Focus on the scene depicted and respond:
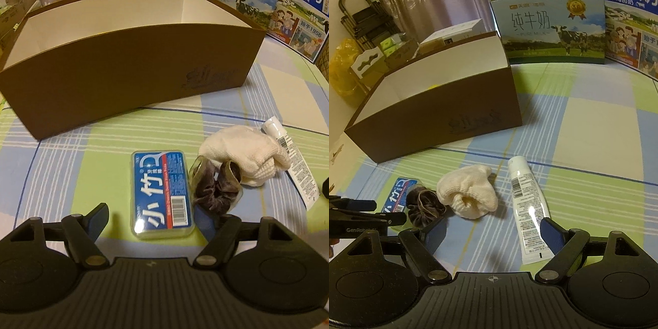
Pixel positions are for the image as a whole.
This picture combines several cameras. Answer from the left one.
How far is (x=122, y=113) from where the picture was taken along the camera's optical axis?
0.804ft

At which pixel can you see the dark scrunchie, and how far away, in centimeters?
(216, 188), 17.0 centimeters

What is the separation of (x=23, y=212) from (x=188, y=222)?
0.609 ft

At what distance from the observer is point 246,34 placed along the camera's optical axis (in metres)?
0.184

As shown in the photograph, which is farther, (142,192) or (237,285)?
(142,192)

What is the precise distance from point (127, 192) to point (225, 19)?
320mm

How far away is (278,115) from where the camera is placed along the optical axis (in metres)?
0.271

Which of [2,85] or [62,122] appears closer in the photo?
[2,85]

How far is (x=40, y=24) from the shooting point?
0.231 metres

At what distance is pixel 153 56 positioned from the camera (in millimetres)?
180

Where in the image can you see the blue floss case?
(162,194)

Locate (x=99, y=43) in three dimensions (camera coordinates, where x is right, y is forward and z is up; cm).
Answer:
(-5.9, 14.0, 11.1)

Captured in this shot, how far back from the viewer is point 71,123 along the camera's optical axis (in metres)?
0.217

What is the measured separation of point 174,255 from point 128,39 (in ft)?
0.702

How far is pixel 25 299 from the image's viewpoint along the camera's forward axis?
3.2cm

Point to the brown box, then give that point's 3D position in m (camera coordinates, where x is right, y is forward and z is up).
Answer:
(129, 83), at (-0.040, 0.202, 0.093)

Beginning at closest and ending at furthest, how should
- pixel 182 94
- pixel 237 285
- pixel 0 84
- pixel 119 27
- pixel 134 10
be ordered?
pixel 237 285, pixel 0 84, pixel 182 94, pixel 134 10, pixel 119 27

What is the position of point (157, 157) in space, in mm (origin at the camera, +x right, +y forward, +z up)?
(-7, 183, 7)

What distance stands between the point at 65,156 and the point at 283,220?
28.1cm

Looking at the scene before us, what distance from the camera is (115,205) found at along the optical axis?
0.189m
